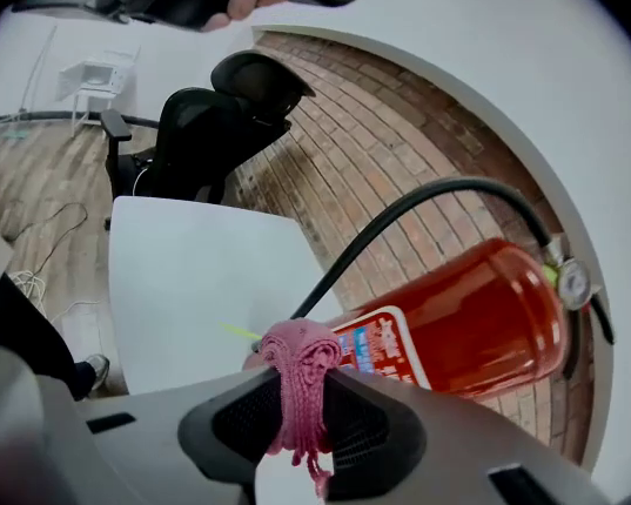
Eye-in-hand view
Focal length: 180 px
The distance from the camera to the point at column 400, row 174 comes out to 20.2 in.
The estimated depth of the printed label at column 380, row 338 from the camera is 4.9 in.
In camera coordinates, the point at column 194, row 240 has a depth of 14.2 in.
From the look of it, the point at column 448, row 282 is 4.6 in from the camera.
